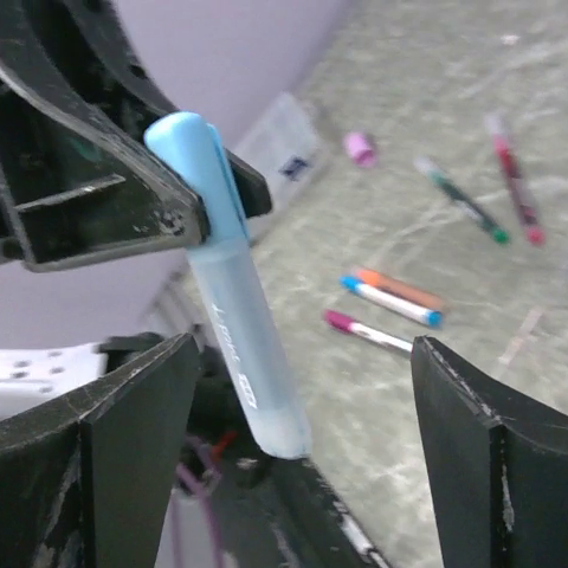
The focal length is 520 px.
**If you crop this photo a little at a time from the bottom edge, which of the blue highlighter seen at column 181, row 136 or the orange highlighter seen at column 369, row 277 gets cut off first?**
the orange highlighter

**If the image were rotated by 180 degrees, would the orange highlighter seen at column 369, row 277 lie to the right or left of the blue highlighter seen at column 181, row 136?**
left

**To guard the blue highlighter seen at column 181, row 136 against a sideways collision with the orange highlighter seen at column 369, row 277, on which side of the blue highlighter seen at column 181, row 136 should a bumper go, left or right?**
right

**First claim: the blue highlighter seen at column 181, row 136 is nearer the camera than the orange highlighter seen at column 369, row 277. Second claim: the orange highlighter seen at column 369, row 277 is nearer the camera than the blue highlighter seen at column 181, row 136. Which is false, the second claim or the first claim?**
the second claim

